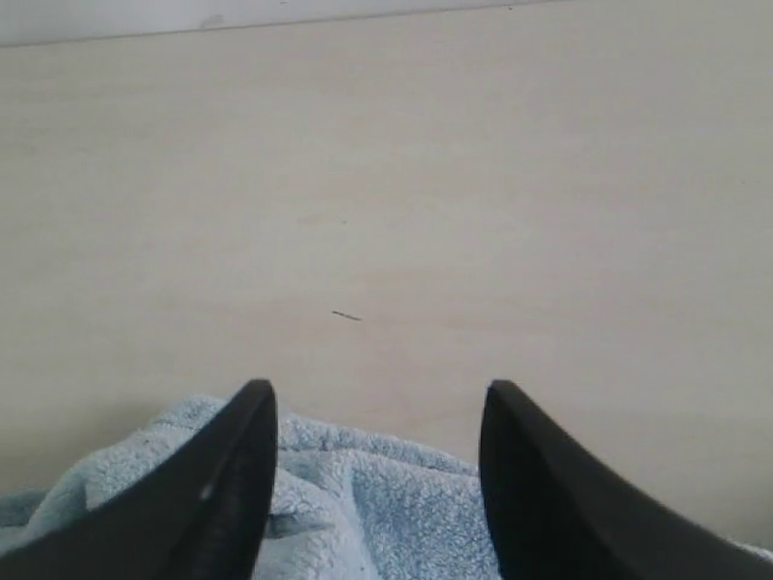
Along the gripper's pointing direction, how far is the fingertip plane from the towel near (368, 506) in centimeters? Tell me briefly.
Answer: About 12.2 centimetres.
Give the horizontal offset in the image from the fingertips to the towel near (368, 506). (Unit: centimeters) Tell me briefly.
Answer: Just about 0.6 centimetres left.
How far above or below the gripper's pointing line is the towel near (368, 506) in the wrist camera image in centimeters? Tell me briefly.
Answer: Move 13.1 centimetres down.
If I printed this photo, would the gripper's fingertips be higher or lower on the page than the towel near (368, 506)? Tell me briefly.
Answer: In the photo, the gripper's fingertips appear higher than the towel near (368, 506).
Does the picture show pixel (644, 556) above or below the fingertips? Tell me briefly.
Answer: Pixel (644, 556) appears below the fingertips in the picture.
